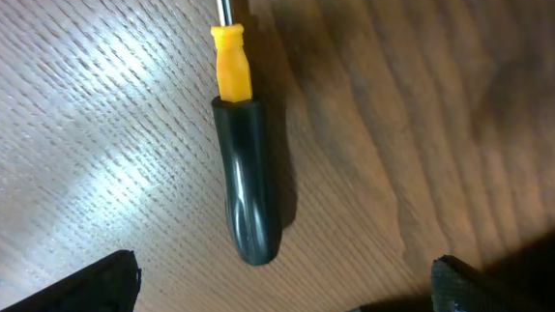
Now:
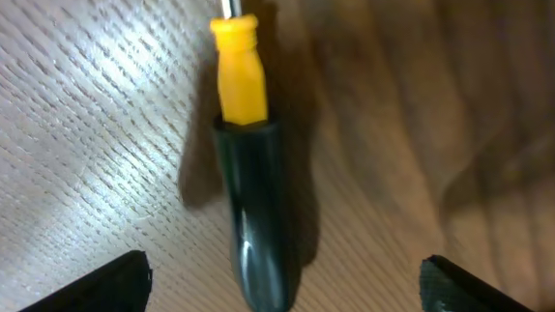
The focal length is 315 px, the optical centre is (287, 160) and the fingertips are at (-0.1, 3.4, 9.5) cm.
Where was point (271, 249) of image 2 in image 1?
[257, 200]
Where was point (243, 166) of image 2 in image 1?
[234, 133]
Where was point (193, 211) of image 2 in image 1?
[195, 178]
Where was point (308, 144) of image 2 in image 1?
[285, 122]
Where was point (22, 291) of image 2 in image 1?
[49, 256]
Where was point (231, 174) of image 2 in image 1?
[225, 141]
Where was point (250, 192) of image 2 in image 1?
[241, 154]
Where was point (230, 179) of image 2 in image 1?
[224, 145]
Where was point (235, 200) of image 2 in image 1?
[229, 161]
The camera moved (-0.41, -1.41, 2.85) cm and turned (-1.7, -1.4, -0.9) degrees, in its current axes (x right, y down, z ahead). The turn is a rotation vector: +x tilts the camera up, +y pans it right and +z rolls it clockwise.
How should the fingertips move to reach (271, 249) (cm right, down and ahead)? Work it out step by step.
Same point in image 1: (257, 200)
Lens distortion: small
With the camera's turn undone = (257, 200) rotated by (1.7, 1.4, 0.9) degrees = (264, 190)
Shift in y = 190 - 249 = -59 px
Pixels from centre = 190 - 160 = 30 px
Depth = (focal length × move down - pixels from centre × move ahead) / shift = (315 × (-1.41) - 30 × 2.85) / (-59) = (-444.15 - 85.5) / (-59) = -529.65 / (-59) = 9.0 cm
Right of the camera = (x - centre x) × depth / focal length = (271 - 287) × 9.0 / 315 = -0.5 cm
Down from the camera = (y - centre y) × depth / focal length = (249 - 160) × 9.0 / 315 = 2.5 cm
From the fingertips = (right, down, depth) - fingertips = (-0.5, 2.5, 9.0) - (-0.1, 3.4, 9.5) = (-0.4, -0.9, -0.5) cm
Between the fingers? yes
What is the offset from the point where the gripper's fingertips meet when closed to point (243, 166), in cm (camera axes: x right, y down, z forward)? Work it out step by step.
Same point in image 1: (234, 133)
Lens distortion: small
With the camera's turn undone = (234, 133) rotated by (1.7, 1.4, 0.9) degrees = (242, 123)
Shift in y = 123 - 166 = -43 px
Pixels from centre = 123 - 160 = -37 px
Depth = (focal length × move down - pixels from centre × move ahead) / shift = (315 × (-1.41) - (-37) × 2.85) / (-43) = (-444.15 - (-105.45)) / (-43) = -338.7 / (-43) = 7.9 cm
Right of the camera = (x - centre x) × depth / focal length = (243 - 287) × 7.9 / 315 = -1.1 cm
Down from the camera = (y - centre y) × depth / focal length = (166 - 160) × 7.9 / 315 = 0.2 cm
From the fingertips = (right, down, depth) - fingertips = (-1.1, 0.2, 7.9) - (-0.1, 3.4, 9.5) = (-1.0, -3.2, -1.6) cm
Between the fingers? no
